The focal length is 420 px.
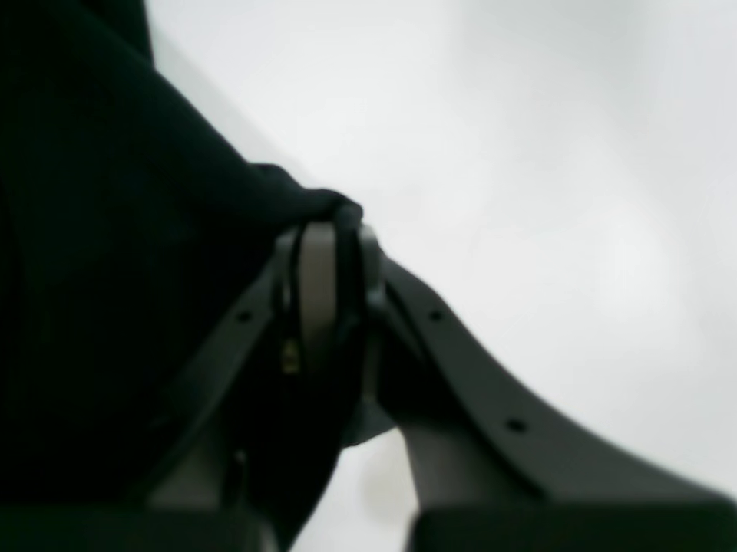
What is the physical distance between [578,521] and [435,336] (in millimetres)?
41

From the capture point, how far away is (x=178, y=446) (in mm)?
53

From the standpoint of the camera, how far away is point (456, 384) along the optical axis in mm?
67

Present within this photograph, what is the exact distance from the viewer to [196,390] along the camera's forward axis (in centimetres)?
6.5

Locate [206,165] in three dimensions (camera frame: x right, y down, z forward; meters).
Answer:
(-0.058, -0.040, 0.148)

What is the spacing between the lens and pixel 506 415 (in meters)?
0.06

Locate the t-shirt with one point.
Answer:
(79, 269)

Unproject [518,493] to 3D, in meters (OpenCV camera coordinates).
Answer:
(0.018, 0.027, 0.053)

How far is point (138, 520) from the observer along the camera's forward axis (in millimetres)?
37

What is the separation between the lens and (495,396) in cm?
6.5

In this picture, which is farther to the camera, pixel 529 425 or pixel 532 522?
pixel 529 425

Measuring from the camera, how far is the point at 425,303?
89 millimetres

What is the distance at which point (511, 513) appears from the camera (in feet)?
0.13

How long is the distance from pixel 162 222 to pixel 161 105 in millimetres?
43
